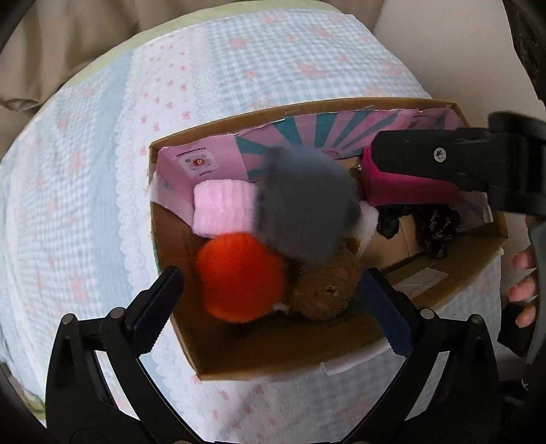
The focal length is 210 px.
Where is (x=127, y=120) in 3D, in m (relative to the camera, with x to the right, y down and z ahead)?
(-0.200, -0.129, 0.221)

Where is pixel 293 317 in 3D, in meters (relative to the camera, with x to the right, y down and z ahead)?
(0.019, 0.087, 0.160)

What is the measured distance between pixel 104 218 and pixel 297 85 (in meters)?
0.278

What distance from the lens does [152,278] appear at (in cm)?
16.8

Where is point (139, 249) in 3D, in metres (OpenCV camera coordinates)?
(-0.130, 0.036, 0.176)

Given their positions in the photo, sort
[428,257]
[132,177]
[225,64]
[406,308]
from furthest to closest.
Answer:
[225,64] > [132,177] > [428,257] > [406,308]

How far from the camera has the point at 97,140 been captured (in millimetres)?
216

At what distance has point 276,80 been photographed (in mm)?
225

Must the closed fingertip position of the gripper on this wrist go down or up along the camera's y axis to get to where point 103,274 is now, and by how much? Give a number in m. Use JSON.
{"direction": "down", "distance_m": 0.032}

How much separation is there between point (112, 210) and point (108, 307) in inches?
4.25

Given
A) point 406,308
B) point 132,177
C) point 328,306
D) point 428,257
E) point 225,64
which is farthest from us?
point 225,64

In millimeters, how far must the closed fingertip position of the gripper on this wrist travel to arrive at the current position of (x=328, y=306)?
51

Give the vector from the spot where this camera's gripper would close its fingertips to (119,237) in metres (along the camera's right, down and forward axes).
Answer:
(-0.161, -0.009, 0.048)

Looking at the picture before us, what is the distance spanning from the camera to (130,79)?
0.249 meters

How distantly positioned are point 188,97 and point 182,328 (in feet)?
0.836

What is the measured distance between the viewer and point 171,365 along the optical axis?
0.477 ft

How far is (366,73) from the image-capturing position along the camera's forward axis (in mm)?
230

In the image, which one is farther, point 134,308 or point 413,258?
point 413,258

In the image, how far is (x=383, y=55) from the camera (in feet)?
0.820

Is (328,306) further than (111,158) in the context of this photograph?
No

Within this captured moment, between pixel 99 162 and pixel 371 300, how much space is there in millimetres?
322

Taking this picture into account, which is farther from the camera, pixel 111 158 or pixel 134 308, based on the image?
pixel 111 158

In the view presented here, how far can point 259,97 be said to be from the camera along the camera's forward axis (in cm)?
21.7

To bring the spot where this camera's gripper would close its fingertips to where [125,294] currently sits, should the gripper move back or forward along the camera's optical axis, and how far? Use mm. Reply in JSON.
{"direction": "forward", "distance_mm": 33}

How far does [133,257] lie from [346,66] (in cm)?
36.0

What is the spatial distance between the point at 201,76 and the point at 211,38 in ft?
0.417

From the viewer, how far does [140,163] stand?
20.1 centimetres
